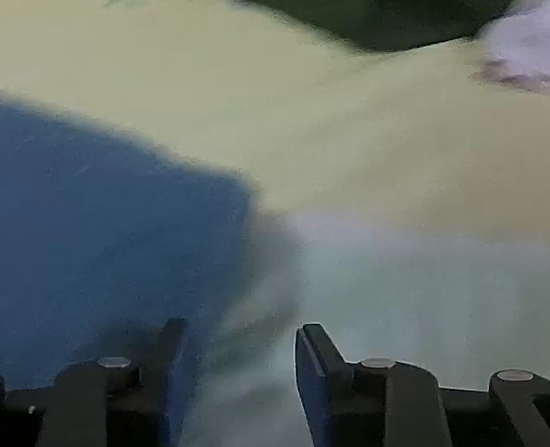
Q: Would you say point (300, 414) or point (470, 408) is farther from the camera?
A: point (300, 414)
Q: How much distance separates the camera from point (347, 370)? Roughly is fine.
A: about 108 mm
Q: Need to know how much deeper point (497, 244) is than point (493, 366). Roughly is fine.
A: about 53 mm
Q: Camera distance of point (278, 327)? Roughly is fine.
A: about 225 mm
